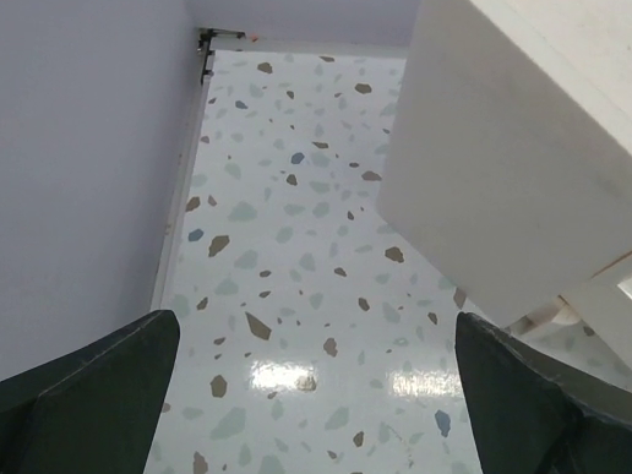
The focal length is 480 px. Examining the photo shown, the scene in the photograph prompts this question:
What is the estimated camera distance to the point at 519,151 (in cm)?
26.2

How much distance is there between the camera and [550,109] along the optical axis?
8.88 inches

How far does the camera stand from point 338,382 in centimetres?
42.0

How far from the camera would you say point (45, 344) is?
0.338 metres

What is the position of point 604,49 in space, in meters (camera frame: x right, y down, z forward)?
(0.156, -0.101, 0.248)

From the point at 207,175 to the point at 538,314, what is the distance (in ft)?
1.128

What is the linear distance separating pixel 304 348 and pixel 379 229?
13.7 cm

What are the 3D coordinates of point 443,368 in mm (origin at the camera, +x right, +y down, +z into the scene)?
(115, 118, 422)

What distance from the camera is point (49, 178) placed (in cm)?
33.5

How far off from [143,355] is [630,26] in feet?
0.967

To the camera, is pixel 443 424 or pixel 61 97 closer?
pixel 61 97

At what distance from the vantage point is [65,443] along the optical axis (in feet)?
0.289

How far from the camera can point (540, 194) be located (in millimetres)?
272

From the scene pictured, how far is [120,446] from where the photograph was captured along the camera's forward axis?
110mm

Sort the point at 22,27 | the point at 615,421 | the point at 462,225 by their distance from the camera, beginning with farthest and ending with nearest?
the point at 462,225 > the point at 22,27 > the point at 615,421

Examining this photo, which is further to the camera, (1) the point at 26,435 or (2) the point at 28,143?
(2) the point at 28,143

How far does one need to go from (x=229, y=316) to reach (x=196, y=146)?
19.4 centimetres

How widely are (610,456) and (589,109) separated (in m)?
0.192

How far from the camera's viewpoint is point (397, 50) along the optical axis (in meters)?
0.571

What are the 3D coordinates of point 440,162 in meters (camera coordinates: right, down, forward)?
(0.088, -0.053, 0.334)

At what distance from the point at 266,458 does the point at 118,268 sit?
21.1cm

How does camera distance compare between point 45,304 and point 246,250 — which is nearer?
point 45,304

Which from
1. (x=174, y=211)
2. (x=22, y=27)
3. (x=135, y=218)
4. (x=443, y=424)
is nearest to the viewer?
(x=22, y=27)
